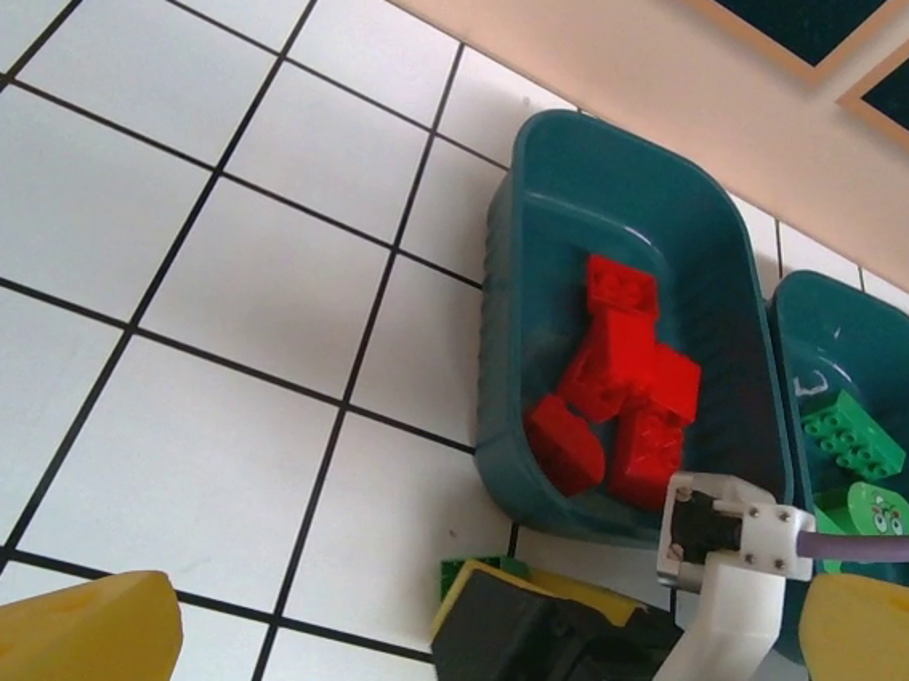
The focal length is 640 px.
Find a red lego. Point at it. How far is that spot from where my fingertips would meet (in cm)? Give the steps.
Where the fingertips would meet: at (490, 604), depth ≈ 9.4 cm
Red lego: at (568, 451), depth ≈ 31.5 cm
Ahead = object depth − fingertip depth = 31.5 − 9.4 = 22.1 cm
Right of the fingertips ≈ 4.2 cm
Down from the fingertips ≈ 0.4 cm
Straight-line distance = √(ahead² + right² + down²) = √(22.1² + 4.2² + 0.4²) = 22.5 cm
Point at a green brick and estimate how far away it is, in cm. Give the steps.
Pixel: (839, 425)
Edge pixels: (821, 406), (888, 475)
Span in pixels = √((888 − 821)² + (475 − 406)²) = 96 px
Actual span ≈ 6.5 cm
Depth = focal length × actual span / span in pixels = 640 × 6.5 / 96 = 43.3 cm
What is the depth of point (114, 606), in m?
0.080
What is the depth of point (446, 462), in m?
0.318
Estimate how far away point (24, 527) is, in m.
0.233
